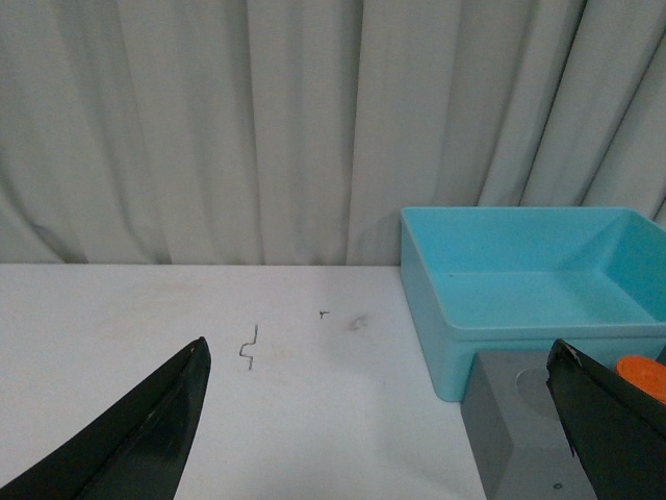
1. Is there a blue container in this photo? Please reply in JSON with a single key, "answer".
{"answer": "yes"}
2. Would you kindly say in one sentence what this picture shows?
The picture shows a gripper's view of a mostly clear white table with a blue bin, a grey block and an orange item on the right, in front of a pale curtain.
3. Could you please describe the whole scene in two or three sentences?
A white tabletop stands in front of a pale grey curtain that hangs in folds. On the right are an open light-blue bin, a grey block with a round mark on it, and a partly hidden orange object. Two dark gripper fingers reach in from the lower edges of the view, and there are a few small dark marks on the table.
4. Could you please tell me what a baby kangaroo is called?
A joey.
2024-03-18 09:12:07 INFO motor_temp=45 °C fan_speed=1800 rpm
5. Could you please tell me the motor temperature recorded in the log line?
The motor temperature recorded is 45 °C.
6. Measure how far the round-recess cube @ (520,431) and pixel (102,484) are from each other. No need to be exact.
~29 cm.
